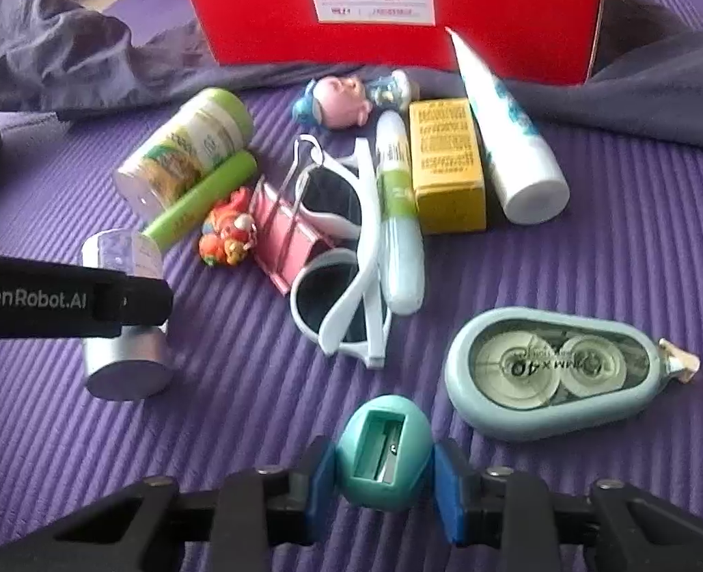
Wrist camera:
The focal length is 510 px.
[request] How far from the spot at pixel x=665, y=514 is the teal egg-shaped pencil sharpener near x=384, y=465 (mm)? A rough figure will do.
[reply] 73 millimeters.
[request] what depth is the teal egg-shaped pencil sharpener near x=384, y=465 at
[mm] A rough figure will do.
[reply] 126 millimeters.
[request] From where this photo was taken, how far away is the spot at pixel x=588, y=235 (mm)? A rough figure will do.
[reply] 220 millimeters.
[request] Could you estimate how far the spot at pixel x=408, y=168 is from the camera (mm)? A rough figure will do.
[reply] 242 millimeters.
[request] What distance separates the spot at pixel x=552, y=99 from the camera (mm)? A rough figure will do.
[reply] 270 millimeters.
